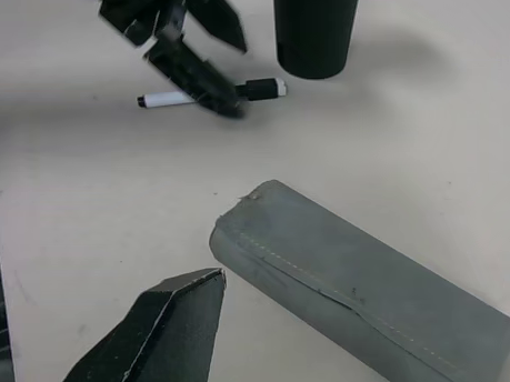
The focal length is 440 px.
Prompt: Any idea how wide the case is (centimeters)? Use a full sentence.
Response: The estimated width of the case is 5.5 cm.

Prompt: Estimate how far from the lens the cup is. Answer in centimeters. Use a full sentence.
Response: The z-distance from the camera to the cup is 30.9 cm.

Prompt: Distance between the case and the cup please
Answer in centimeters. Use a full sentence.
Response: The distance separating the case and the cup is roughly 20.9 cm.

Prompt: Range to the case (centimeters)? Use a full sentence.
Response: Judging by eye, the case is 21.7 cm from the camera.

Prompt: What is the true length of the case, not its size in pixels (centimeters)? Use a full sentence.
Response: Measured along its longest side, the case is about 15.8 cm.

